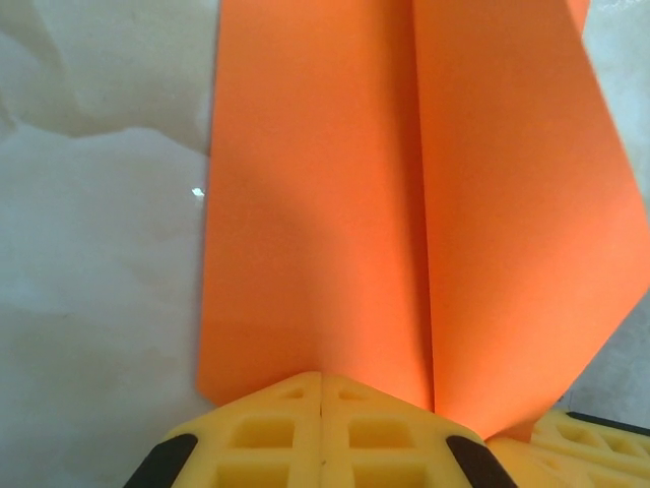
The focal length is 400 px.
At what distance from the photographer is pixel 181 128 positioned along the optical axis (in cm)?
7.0

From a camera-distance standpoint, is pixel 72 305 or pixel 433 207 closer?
pixel 72 305

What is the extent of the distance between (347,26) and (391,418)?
2.98 inches

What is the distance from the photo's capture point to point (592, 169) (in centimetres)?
8.0

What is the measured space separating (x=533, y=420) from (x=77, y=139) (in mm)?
118

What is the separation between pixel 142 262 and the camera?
7.2 cm

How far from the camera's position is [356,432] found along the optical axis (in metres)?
0.07

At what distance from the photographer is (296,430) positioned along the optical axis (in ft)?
0.22

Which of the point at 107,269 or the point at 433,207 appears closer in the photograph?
the point at 107,269

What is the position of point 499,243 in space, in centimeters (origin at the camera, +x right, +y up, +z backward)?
(4.0, 0.1, -8.7)

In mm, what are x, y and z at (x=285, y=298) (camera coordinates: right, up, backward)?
(-7, -11, -86)

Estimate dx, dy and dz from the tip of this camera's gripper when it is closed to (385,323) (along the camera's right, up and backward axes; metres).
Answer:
(0.016, 0.015, -0.005)

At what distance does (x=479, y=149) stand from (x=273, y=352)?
61 millimetres

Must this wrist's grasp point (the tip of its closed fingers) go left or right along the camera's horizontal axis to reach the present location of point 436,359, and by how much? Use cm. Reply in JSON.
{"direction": "right", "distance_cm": 3.0}

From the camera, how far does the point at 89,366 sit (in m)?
0.07

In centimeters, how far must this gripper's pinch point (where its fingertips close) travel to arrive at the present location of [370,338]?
1.7

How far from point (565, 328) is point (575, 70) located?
5.5cm

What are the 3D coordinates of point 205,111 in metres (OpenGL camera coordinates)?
(-0.020, 0.024, -0.071)

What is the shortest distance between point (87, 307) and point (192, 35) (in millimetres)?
50

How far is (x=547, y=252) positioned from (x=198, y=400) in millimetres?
80

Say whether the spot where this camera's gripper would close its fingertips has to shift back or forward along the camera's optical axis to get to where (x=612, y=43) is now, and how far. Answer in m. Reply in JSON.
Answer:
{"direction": "forward", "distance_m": 0.026}

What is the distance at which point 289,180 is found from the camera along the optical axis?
0.267 ft

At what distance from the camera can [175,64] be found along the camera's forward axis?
0.07 metres

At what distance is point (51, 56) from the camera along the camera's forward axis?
6.0 cm
